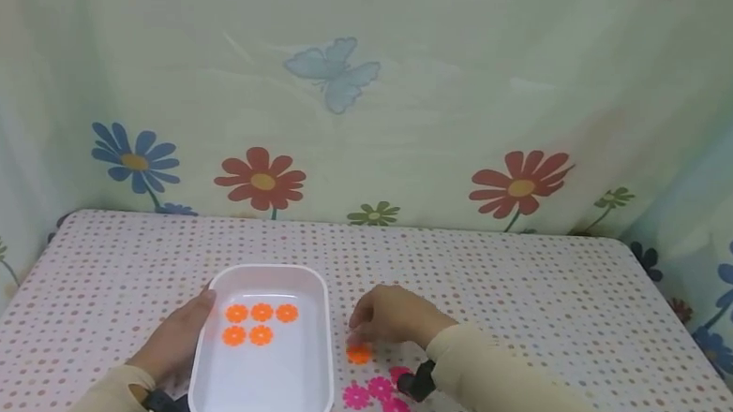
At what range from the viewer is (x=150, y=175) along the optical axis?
704 mm

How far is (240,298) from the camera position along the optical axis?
2.152ft

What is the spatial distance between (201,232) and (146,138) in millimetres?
212

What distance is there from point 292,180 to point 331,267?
0.17 meters

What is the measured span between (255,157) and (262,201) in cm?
11.3

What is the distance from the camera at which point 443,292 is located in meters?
0.73

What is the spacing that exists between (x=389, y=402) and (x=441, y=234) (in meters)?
0.34

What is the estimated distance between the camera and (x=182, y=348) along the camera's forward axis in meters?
0.51

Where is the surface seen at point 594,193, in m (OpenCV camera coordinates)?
(0.389, -0.026, 0.832)

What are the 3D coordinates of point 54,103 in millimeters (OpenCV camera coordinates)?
(-456, -167, 592)

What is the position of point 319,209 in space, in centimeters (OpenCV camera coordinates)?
(-8.6, 0.6, 79.1)

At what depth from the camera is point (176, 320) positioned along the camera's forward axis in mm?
545

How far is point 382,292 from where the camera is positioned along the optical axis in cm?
58.9

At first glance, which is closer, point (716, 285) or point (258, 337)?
point (258, 337)

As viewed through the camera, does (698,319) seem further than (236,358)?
Yes

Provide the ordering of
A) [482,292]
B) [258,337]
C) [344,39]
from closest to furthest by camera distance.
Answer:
1. [344,39]
2. [258,337]
3. [482,292]

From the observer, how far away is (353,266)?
74.7cm

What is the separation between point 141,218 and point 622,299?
82.1cm

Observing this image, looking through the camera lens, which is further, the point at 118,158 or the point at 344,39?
the point at 118,158

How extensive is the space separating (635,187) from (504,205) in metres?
0.23

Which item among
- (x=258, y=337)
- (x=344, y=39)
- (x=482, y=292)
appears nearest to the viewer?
(x=344, y=39)

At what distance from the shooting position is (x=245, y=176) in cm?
71.5

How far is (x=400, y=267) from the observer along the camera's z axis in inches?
29.89
